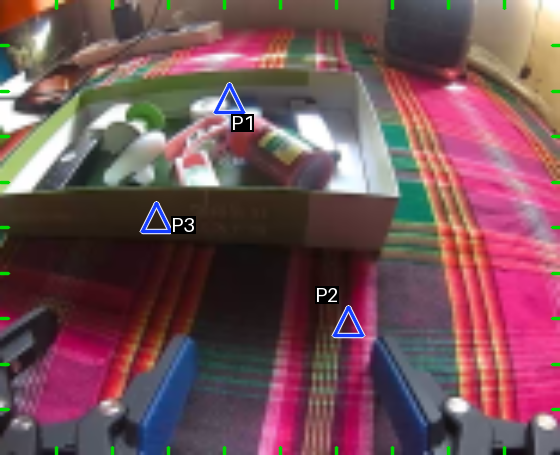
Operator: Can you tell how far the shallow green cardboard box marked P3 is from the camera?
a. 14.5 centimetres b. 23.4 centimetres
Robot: a.
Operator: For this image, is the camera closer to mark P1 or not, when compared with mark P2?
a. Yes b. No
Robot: b.
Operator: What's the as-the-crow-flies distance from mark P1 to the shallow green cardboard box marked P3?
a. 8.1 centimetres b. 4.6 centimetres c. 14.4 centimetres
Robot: c.
